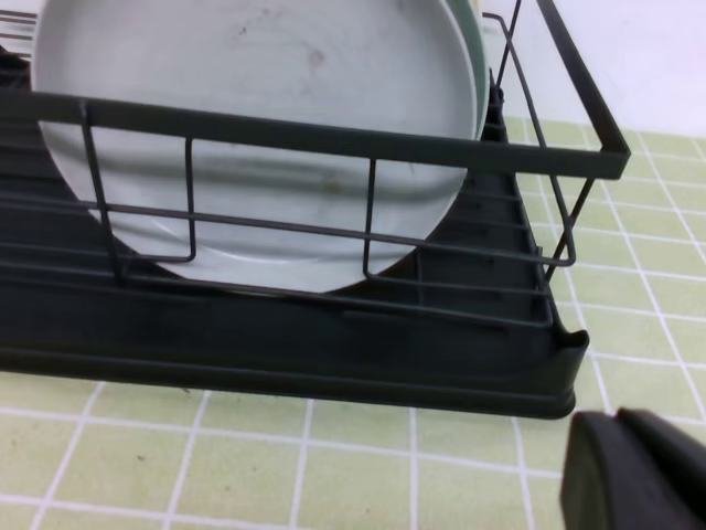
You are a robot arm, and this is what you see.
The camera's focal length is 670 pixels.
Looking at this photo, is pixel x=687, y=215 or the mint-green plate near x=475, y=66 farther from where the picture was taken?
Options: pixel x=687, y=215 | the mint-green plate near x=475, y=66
pixel x=687, y=215
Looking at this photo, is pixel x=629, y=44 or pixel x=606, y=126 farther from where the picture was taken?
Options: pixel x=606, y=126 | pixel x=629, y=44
pixel x=629, y=44
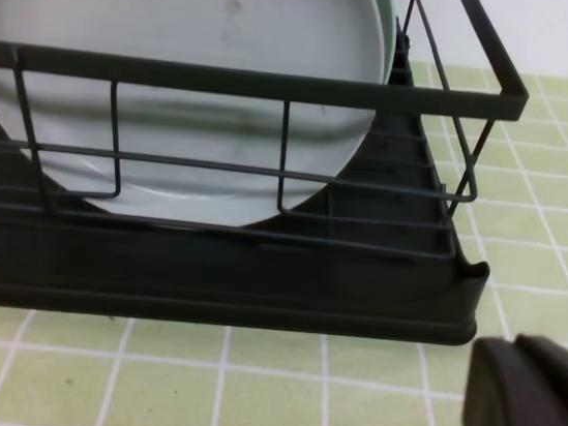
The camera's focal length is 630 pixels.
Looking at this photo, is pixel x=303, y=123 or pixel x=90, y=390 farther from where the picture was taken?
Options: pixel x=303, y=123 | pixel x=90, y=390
pixel x=303, y=123
